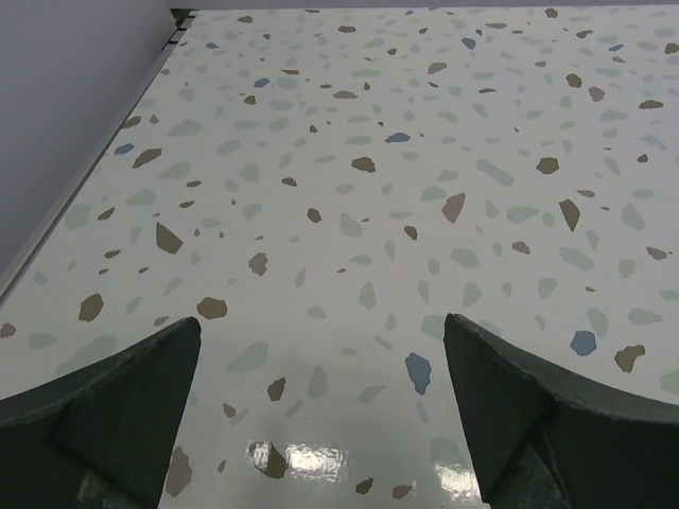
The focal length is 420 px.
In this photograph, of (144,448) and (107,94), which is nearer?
(144,448)

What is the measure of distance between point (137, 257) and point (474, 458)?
237mm

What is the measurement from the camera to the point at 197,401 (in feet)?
0.70

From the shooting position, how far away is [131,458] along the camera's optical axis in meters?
0.10

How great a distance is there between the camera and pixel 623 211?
10.42 inches

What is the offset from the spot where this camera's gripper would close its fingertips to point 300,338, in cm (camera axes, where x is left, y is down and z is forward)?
(1.7, 2.0, 8.0)

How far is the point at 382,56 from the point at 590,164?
210 mm

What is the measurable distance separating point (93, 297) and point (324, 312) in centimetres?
14.4

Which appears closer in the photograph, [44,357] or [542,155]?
[44,357]

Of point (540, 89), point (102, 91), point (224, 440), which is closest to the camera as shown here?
point (224, 440)

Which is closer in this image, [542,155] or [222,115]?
[542,155]

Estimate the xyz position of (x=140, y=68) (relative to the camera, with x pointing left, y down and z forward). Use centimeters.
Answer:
(22.5, -20.7, 44.8)

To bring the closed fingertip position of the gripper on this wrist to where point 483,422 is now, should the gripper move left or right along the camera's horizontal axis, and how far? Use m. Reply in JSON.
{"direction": "right", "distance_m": 0.045}

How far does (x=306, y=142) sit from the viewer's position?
32.4 centimetres

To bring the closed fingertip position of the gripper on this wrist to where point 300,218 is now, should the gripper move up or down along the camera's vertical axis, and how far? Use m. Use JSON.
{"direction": "up", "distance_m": 0.050}

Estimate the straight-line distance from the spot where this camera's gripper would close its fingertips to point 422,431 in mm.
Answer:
88

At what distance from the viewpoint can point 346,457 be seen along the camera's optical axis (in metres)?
0.19

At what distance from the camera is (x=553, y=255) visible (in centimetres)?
24.9

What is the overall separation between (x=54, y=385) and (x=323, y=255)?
0.593 feet

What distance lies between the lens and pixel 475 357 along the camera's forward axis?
0.12 meters

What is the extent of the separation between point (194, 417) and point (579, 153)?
1.001 feet

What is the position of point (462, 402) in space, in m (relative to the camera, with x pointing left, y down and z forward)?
(-0.037, 0.046, 0.131)

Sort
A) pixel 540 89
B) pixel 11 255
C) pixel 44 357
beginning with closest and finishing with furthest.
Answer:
pixel 44 357
pixel 11 255
pixel 540 89

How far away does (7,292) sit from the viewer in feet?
0.86

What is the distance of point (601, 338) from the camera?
21.7 cm

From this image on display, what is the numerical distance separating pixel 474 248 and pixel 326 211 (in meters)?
0.10

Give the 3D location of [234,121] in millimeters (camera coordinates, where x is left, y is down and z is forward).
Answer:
(93, -114, 345)
